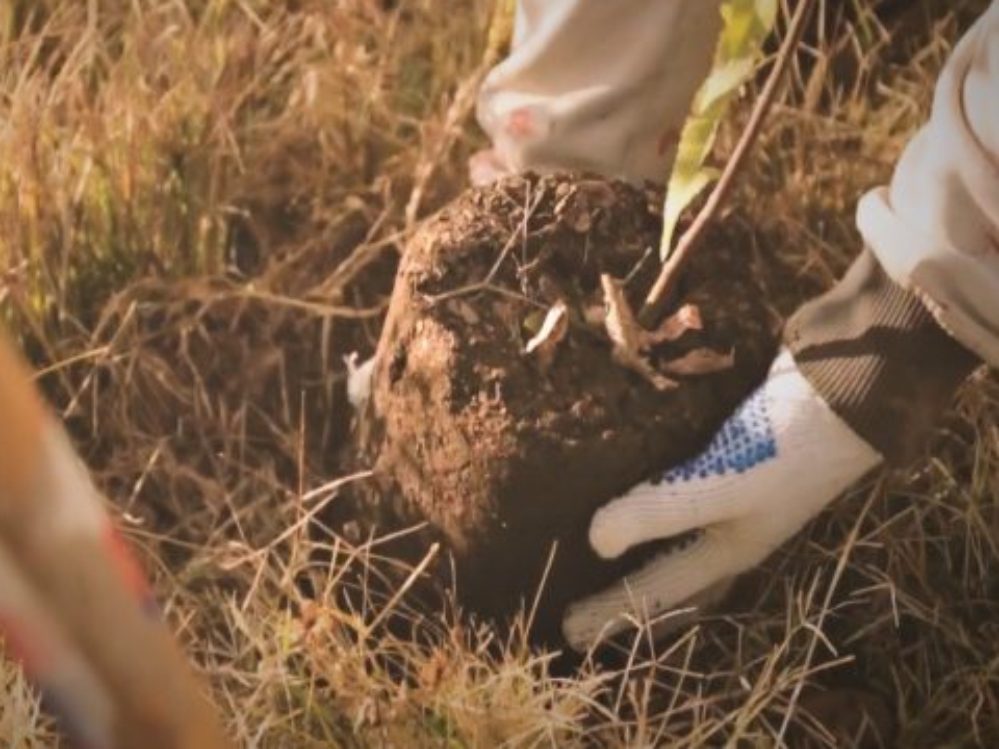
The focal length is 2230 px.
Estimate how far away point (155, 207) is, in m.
1.258
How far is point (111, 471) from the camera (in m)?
1.182
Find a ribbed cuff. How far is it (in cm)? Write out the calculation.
Position in the image: (879, 358)
Opposite edges: (829, 292), (931, 431)
Span in the image = √((931 − 829)² + (431 − 292)²) = 172 px
Actual span ≈ 8.1 cm
Distance from the camera = focal length × actual span / span in the image = 2230 × 8.1 / 172 = 105.0 cm
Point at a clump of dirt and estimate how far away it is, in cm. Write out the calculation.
Position in the image: (542, 408)
Opposite edges: (446, 579), (642, 192)
Span in the image = √((642 − 446)² + (579 − 192)²) = 434 px
Actual span ≈ 21.1 cm
Distance from the camera = focal length × actual span / span in the image = 2230 × 21.1 / 434 = 108.4 cm
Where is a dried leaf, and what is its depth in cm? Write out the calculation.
Position in the image: (629, 336)
Opposite edges: (602, 275), (656, 390)
Span in the image = √((656 − 602)² + (390 − 275)²) = 127 px
Actual span ≈ 6.0 cm
Distance from the camera = focal length × actual span / span in the image = 2230 × 6.0 / 127 = 105.4 cm
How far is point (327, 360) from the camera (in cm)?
121.8
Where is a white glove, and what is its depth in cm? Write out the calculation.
Position in the image: (723, 504)
Opposite edges: (565, 637), (831, 412)
Span in the image = √((831 − 565)² + (637 − 412)²) = 348 px
Actual span ≈ 16.7 cm
Distance from the camera = focal length × actual span / span in the image = 2230 × 16.7 / 348 = 107.0 cm
